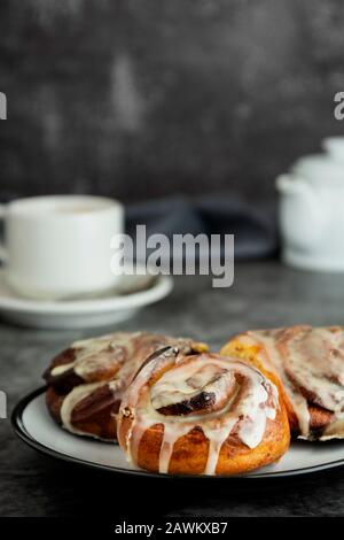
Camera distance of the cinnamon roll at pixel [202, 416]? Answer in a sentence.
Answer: From the lens, the cinnamon roll at pixel [202, 416] is about 820 mm away.
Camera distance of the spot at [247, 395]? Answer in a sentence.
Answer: From the lens, the spot at [247, 395] is about 825 mm away.
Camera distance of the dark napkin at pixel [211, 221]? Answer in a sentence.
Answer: From the lens, the dark napkin at pixel [211, 221] is about 1476 mm away.
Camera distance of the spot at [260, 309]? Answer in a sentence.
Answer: From the lens, the spot at [260, 309] is about 1250 mm away.
